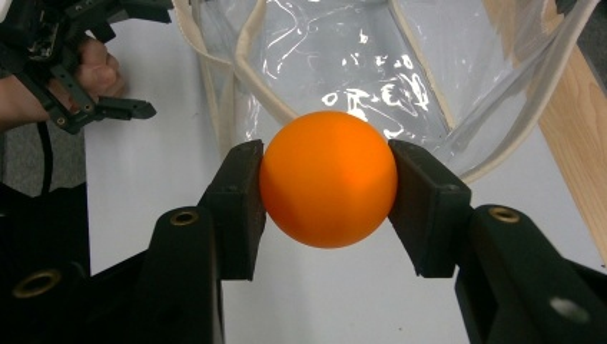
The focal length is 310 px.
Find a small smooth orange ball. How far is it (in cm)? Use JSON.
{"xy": [327, 172], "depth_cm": 8.7}
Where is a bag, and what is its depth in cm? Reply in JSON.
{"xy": [441, 68], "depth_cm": 34.8}
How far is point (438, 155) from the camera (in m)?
0.329
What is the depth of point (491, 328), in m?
0.061
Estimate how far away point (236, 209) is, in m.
0.076
